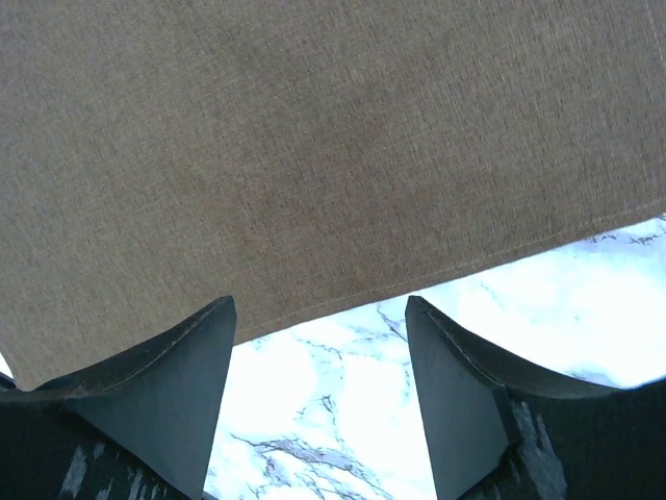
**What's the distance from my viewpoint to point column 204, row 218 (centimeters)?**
It's about 25.3 centimeters away.

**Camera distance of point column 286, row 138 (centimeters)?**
23.0 centimeters, roughly.

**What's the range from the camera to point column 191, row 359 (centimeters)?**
Depth: 10.3 centimeters.

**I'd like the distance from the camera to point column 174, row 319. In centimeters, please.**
Approximately 27.7 centimeters.

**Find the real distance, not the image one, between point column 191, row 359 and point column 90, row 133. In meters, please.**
~0.221 meters

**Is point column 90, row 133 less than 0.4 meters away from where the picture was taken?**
Yes.

